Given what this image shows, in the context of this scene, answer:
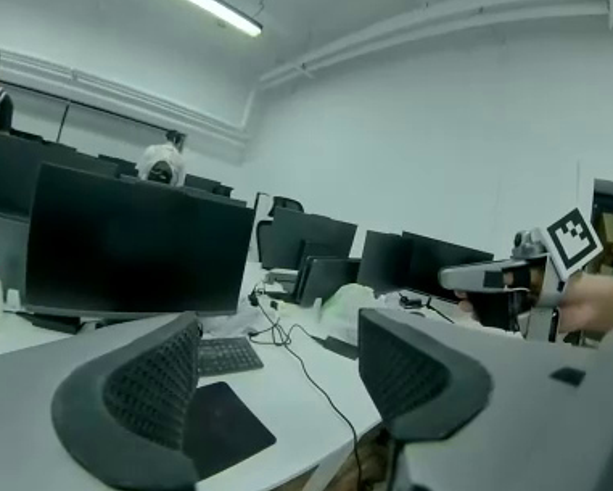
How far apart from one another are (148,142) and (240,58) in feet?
6.403

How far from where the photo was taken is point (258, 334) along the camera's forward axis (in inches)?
33.96

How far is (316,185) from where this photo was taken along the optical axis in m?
2.617

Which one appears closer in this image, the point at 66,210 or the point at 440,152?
the point at 66,210

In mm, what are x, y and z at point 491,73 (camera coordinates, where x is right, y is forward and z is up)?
(1508, 1371, 1247)

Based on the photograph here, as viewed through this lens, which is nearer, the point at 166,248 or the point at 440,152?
the point at 166,248

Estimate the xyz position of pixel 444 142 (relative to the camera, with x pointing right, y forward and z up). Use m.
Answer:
(1.121, 1.697, 0.768)

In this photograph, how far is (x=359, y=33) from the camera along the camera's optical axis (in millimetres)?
1665

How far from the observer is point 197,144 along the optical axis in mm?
3300

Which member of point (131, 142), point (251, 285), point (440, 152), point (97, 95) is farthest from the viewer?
point (131, 142)

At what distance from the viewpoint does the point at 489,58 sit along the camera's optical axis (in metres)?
1.356

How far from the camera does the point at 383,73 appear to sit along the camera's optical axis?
205.5cm

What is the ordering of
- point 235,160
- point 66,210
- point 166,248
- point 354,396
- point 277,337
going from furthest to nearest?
point 235,160
point 277,337
point 354,396
point 166,248
point 66,210

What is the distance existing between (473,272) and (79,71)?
3.538m

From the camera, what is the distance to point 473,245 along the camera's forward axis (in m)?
1.562

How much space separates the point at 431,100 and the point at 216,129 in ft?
9.865

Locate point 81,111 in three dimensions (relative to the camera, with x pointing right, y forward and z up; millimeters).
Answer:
(-3072, 2146, 1688)

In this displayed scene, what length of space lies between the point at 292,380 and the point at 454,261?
1262 millimetres

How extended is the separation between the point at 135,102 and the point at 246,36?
5.957 feet

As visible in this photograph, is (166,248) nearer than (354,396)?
Yes

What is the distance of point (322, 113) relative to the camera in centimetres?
261.7

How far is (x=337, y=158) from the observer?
244.0 centimetres

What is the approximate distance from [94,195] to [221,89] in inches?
137.58
